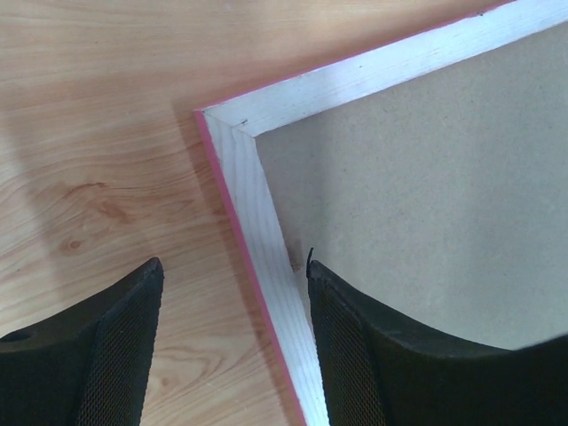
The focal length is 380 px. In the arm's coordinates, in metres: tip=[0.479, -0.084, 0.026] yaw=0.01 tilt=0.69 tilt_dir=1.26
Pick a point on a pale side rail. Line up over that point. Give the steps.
Pale side rail: pixel (246, 177)
Going straight down, the gripper lands at: (226, 257)
Gap right in the picture ≈ 0.001 m
Gap up in the picture ≈ 0.035 m
Picture right, in the arm's axes = (cos(yaw), sin(yaw)) = (cos(0.01), sin(0.01)) = (1.000, 0.010)
Picture up, in the arm's axes = (-sin(yaw), cos(yaw)) = (-0.010, 1.000)
Move = gap right × picture right + gap up × picture up = 0.001 × (1.000, 0.010) + 0.035 × (-0.010, 1.000) = (0.001, 0.035) m
New position = tip + move = (0.479, -0.084) + (0.001, 0.035) = (0.480, -0.049) m
Distance to move = √(0.001² + 0.035²) = 0.035 m
Already lined up (within 0.02 m)? 0.035 ≥ 0.02, so no
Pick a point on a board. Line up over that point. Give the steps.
Board: pixel (436, 177)
Going straight down, the gripper lands at: (226, 257)
Gap right in the picture ≈ 0.088 m
Gap up in the picture ≈ 0.033 m
Picture right, in the arm's axes = (cos(yaw), sin(yaw)) = (cos(0.01), sin(0.01)) = (1.000, 0.010)
Picture up, in the arm's axes = (-sin(yaw), cos(yaw)) = (-0.010, 1.000)
Move = gap right × picture right + gap up × picture up = 0.088 × (1.000, 0.010) + 0.033 × (-0.010, 1.000) = (0.088, 0.034) m
New position = tip + move = (0.479, -0.084) + (0.088, 0.034) = (0.567, -0.050) m
Distance to move = √(0.088² + 0.034²) = 0.094 m
Already lined up (within 0.02 m)? 0.094 ≥ 0.02, so no
